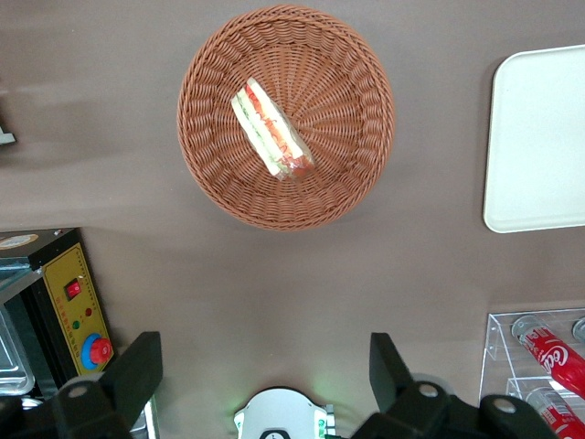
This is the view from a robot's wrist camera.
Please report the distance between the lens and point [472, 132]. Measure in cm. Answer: 52.3 cm
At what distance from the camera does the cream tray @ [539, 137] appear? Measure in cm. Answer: 52.2 cm
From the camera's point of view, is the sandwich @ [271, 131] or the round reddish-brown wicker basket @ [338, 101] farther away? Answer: the round reddish-brown wicker basket
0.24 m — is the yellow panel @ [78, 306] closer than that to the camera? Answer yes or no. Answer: no
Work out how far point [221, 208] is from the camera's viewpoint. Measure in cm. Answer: 57.5 cm
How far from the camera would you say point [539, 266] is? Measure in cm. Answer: 59.7 cm
